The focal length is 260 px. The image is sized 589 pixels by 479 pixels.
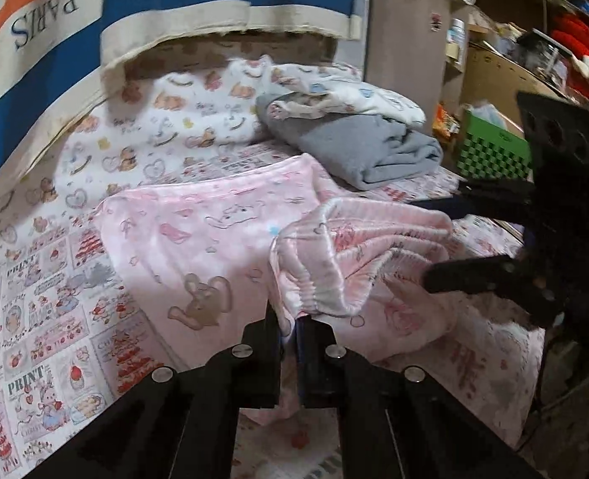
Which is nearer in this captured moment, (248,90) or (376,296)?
(376,296)

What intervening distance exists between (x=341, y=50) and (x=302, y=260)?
613 mm

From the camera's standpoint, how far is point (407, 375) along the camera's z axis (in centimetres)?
6.6

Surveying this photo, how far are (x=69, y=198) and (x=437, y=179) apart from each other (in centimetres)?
59.4

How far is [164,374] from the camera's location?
0.06 metres

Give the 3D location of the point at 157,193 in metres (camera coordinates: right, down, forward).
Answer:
(-0.153, -0.051, 0.256)

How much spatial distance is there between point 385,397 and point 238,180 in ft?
0.93

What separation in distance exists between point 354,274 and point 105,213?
22.1cm

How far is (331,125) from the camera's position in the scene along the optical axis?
1.070 ft

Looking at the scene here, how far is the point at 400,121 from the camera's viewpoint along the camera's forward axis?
0.36 metres

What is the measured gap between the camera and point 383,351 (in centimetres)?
14.4

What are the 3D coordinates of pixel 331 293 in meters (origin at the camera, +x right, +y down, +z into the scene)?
(0.017, 0.024, 0.114)

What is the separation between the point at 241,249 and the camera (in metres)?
0.21

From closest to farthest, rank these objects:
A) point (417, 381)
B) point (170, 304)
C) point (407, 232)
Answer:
point (417, 381), point (407, 232), point (170, 304)

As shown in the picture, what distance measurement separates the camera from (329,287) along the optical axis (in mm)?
115

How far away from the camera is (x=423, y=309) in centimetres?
14.5

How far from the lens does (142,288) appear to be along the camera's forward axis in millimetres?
170

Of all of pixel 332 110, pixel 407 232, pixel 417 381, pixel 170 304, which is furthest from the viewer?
pixel 332 110

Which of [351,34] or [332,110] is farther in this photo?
[351,34]

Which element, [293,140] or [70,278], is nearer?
[70,278]

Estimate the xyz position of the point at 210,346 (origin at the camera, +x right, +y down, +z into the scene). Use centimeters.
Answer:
(-5.3, 6.8, 14.7)

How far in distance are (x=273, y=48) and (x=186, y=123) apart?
0.31 meters

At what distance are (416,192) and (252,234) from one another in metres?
0.25
